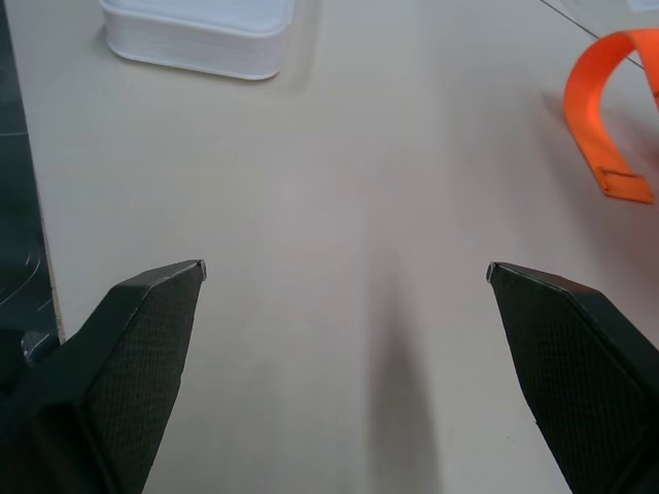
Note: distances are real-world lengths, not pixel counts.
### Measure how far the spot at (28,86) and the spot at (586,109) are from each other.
Roughly 27.9 cm.

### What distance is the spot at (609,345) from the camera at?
Roughly 6.2 cm.

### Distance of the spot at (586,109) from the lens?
Roughly 22.8 cm.

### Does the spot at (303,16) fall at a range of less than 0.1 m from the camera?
No.

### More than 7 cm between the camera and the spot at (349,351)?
Yes.

